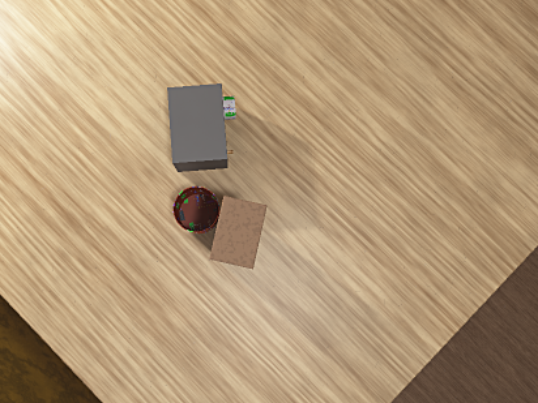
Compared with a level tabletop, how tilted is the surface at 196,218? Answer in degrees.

0°

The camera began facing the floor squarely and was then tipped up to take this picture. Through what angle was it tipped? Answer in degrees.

9°

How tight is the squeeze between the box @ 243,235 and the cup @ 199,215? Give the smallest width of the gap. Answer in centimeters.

0.6 cm

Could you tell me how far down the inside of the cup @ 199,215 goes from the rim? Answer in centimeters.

5.9 cm

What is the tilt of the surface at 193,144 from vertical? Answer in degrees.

90°

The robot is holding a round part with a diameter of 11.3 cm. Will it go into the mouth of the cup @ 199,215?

no

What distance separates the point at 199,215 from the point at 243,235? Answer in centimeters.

20.9 cm

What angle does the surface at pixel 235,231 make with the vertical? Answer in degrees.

90°

